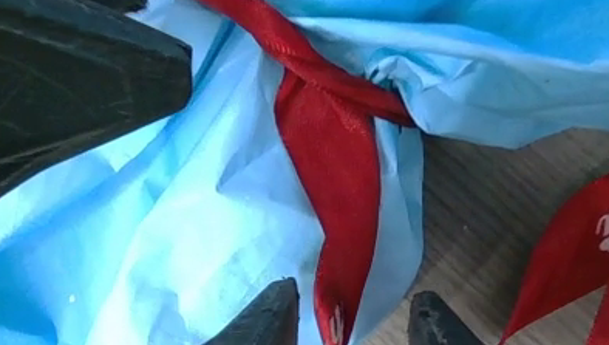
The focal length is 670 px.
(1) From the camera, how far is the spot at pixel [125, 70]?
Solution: About 10.7 centimetres
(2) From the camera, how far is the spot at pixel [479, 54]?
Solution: About 10.8 centimetres
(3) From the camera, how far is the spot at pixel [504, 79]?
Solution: About 11.5 centimetres
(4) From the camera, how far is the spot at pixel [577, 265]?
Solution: About 16.5 centimetres
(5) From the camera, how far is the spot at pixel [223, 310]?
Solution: About 16.1 centimetres
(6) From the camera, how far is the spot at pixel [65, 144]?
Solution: About 11.3 centimetres
